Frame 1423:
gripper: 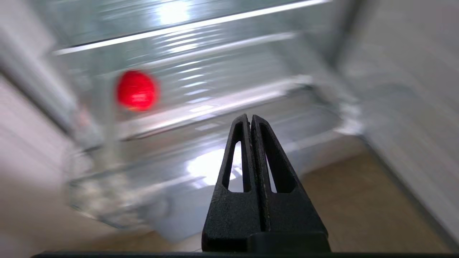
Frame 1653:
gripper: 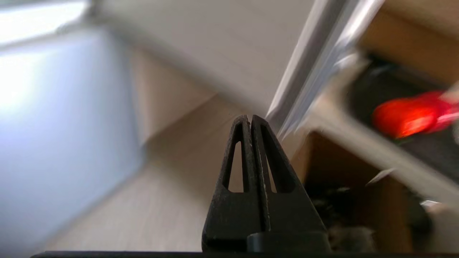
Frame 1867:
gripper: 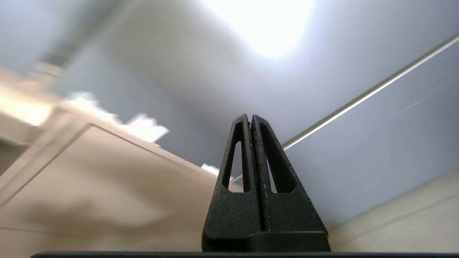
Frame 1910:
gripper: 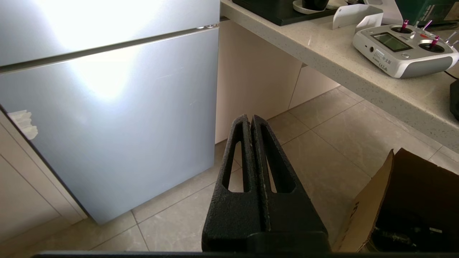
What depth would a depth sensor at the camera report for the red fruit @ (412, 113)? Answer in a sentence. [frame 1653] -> I'd estimate 43.8 centimetres.
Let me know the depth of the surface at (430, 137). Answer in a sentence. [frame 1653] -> The surface at (430, 137) sits about 47.2 centimetres away.
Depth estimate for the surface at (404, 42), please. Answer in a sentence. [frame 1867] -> I'd say 42.1 centimetres.
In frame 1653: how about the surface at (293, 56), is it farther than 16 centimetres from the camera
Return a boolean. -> true
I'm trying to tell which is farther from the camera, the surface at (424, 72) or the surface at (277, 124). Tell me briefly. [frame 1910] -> the surface at (277, 124)
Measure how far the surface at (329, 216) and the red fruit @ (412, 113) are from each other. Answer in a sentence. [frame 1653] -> I'd say 82.9 centimetres.
